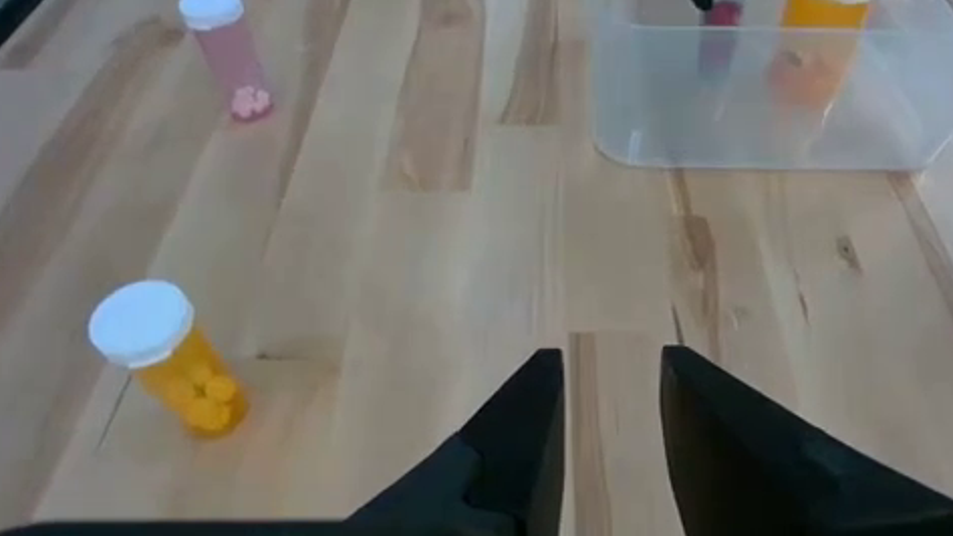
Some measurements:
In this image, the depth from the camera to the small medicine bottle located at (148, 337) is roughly 7.2 inches.
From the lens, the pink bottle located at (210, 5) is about 11.6 inches away.
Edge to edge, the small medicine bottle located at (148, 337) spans 0.9 inches.
